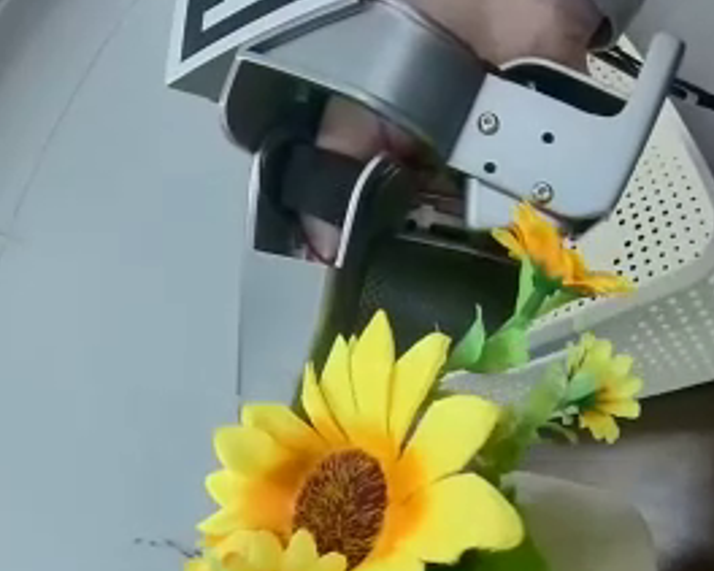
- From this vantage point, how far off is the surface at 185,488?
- approximately 185.0 centimeters
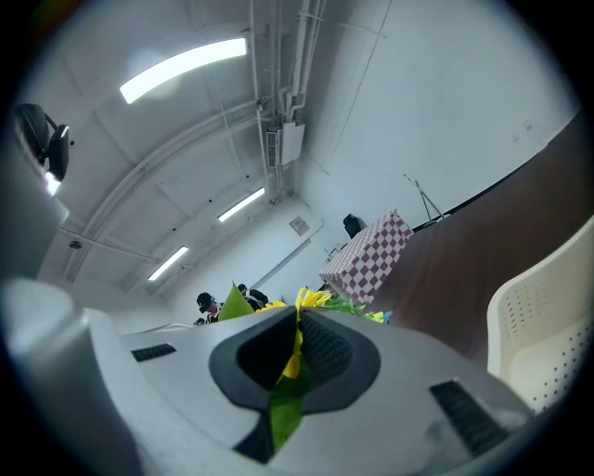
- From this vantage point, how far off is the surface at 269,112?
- approximately 179.5 centimeters
